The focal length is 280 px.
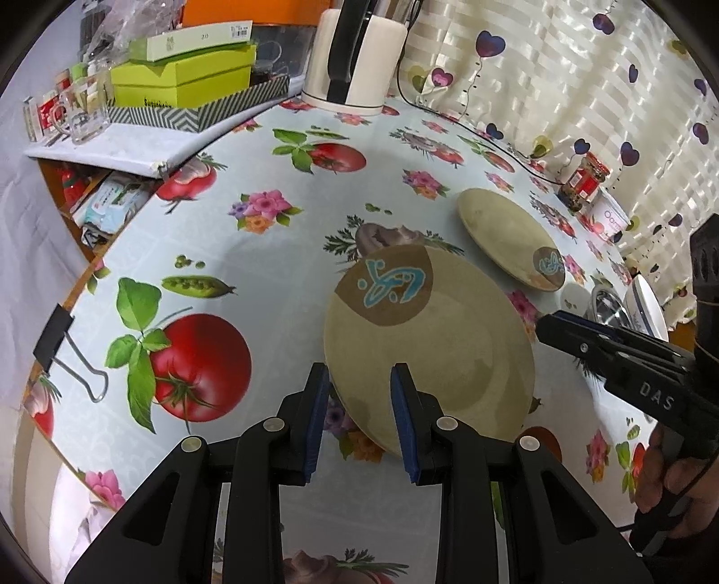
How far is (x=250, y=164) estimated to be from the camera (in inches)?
9.42

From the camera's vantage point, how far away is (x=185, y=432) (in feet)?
0.382

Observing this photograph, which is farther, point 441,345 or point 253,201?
point 253,201

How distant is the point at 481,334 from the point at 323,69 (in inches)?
16.30

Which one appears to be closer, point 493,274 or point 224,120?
point 493,274

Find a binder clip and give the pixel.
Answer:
(59, 337)

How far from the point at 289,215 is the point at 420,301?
4.88 inches

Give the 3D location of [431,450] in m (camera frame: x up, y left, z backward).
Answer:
(-0.043, -0.021, -0.070)

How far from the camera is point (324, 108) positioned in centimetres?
35.3

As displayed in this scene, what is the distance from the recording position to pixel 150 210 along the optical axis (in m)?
0.182

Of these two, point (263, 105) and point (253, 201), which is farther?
point (263, 105)

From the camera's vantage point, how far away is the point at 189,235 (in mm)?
180

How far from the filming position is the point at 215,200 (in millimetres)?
204

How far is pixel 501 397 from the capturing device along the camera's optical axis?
15.5cm

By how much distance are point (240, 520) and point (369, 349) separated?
0.116 metres

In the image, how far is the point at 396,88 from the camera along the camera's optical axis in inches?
18.28

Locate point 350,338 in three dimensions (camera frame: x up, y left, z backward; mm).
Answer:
(-20, 4, -148)

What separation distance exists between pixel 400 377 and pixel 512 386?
0.345 ft
